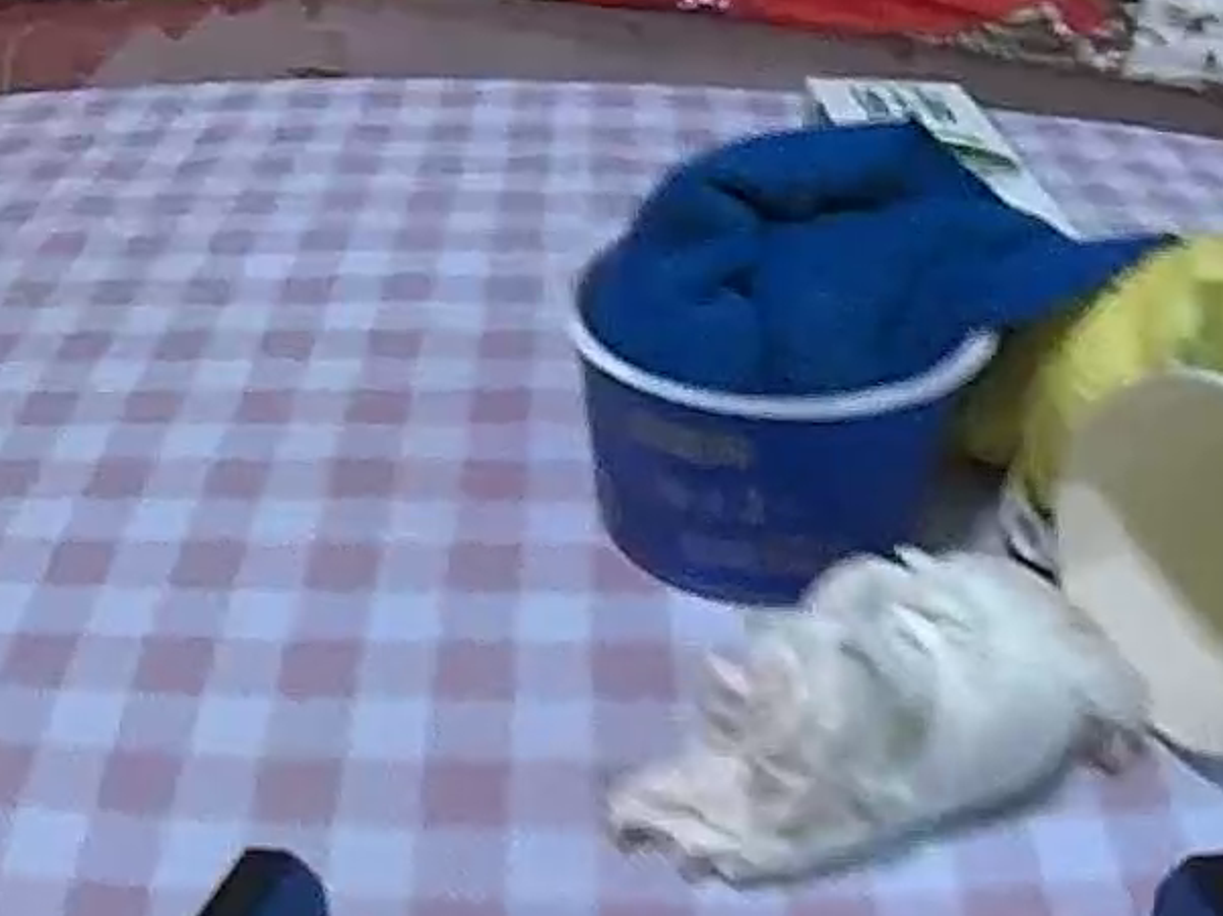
1. To reach the blue bowl at (x=766, y=455), which vertical direction in the picture must the white crumpled tissue travel?
Up.
2. Is the white crumpled tissue narrow enough to grasp if the fingers open to 11 centimeters? (Y/N)
Y.
